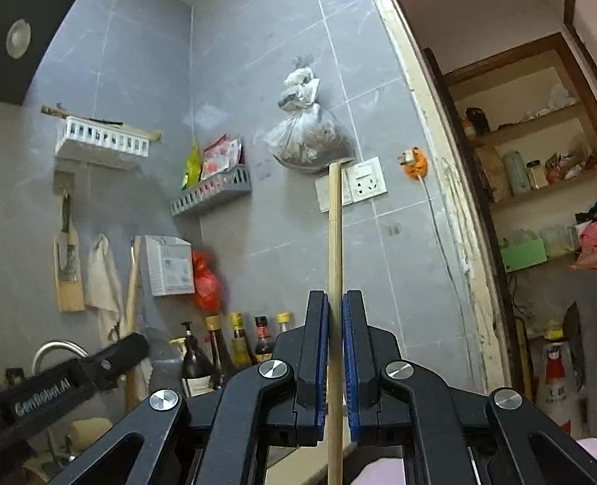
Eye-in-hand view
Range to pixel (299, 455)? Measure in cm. Pixel (299, 455) sits about 53.7 cm away.
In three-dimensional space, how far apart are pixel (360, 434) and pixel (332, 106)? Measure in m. It's about 0.866 m.
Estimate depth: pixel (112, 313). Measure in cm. Around 75.1 cm.
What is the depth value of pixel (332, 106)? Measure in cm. About 84.1 cm.
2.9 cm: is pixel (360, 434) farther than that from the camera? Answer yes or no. Yes.
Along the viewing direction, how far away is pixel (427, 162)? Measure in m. Somewhere near 0.708 m.
